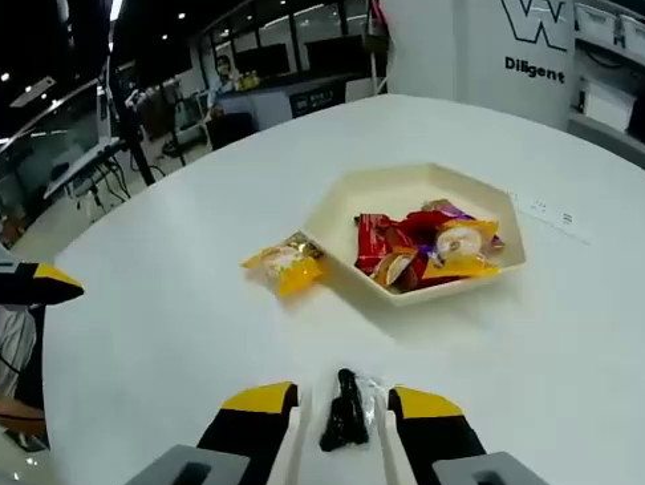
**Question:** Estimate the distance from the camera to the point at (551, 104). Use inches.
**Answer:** 59.6

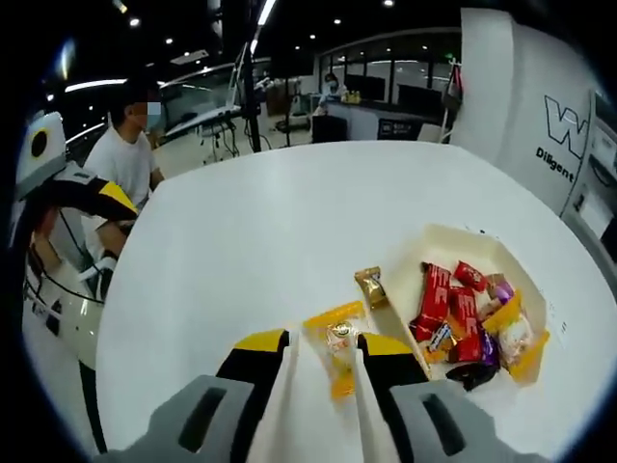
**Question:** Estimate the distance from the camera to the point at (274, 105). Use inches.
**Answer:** 137.8

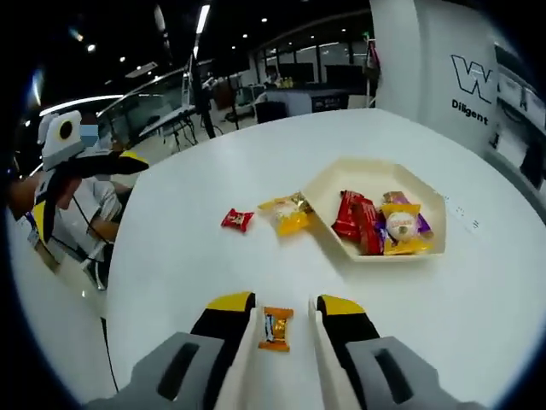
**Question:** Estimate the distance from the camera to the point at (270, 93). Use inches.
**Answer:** 92.5

